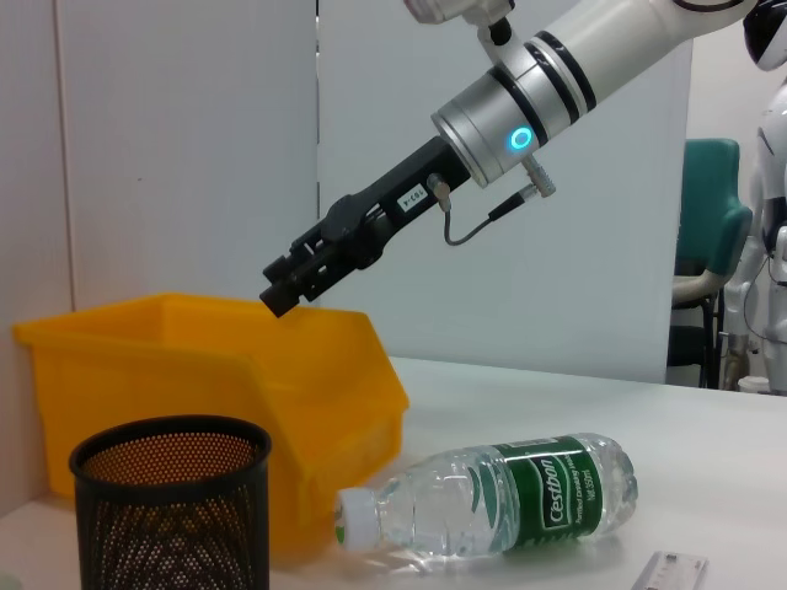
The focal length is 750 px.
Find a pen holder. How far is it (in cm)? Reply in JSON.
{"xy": [174, 515], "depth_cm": 28.6}
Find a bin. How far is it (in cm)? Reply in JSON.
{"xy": [246, 380], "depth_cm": 39.9}
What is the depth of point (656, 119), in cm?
73.5
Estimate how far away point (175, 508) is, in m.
0.285
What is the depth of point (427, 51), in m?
0.793
